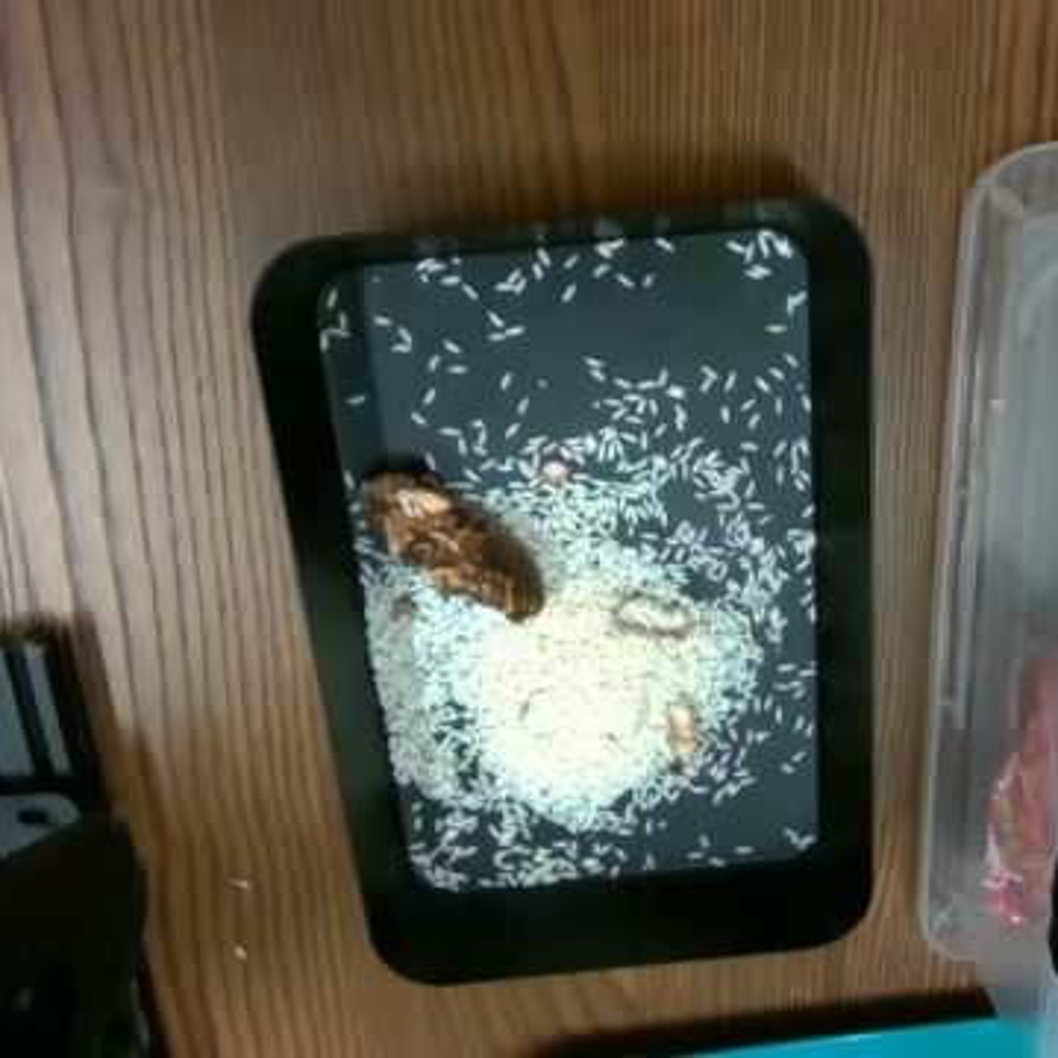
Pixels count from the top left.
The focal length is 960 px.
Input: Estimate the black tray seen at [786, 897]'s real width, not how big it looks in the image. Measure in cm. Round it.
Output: Approximately 20 cm
